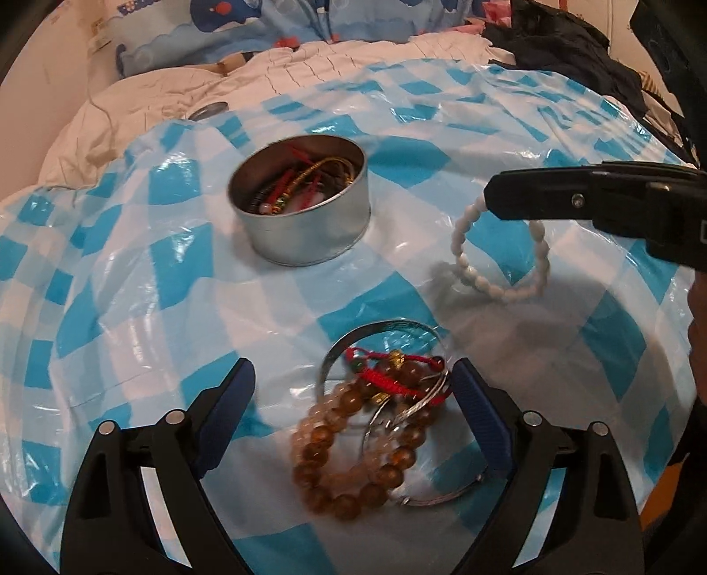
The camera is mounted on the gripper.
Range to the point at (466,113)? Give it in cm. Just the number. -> 25.0
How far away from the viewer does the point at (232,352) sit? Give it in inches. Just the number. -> 5.6
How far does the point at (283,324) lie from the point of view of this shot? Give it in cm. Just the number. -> 15.3
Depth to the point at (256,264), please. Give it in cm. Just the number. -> 18.8
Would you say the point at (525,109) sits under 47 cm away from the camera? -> Yes.
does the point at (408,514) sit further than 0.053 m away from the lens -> Yes.
